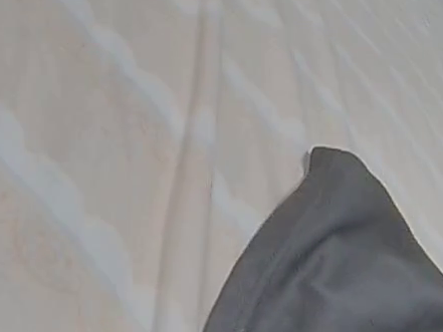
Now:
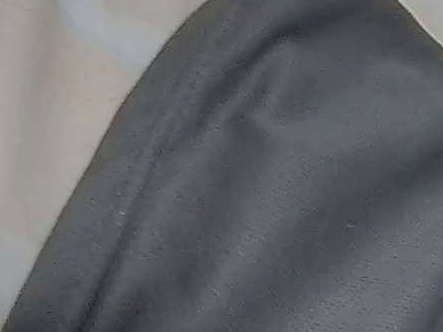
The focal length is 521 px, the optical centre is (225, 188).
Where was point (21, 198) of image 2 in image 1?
[187, 312]
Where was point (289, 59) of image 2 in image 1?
[335, 248]
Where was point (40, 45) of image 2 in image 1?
[198, 212]
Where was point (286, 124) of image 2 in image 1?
[332, 291]
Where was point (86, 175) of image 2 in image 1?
[221, 304]
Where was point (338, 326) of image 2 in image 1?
out of view
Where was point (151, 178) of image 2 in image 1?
[257, 313]
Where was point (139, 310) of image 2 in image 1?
out of view
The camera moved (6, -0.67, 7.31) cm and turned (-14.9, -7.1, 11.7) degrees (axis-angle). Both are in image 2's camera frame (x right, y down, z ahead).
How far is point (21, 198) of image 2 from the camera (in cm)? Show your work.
Match in image 1: (187, 312)
Lens distortion: too large to triangulate
Estimated depth ~ 11.4 cm
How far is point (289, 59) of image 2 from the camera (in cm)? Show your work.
Match in image 1: (335, 248)
Lens distortion: small
Corrected for the turn = (335, 248) rotated by (14.9, 7.1, -11.7) degrees = (402, 81)
Parallax in x = 402 - 289 = 113 px
Pixels from centre = 402 - 225 = 177 px
Depth = (focal length * move right - pixels from centre * move ahead) / parallax = (521 * 6 - 177 * 7.31) / 113 = (3126 - 1293.87) / 113 = 1832.13 / 113 = 16.2 cm
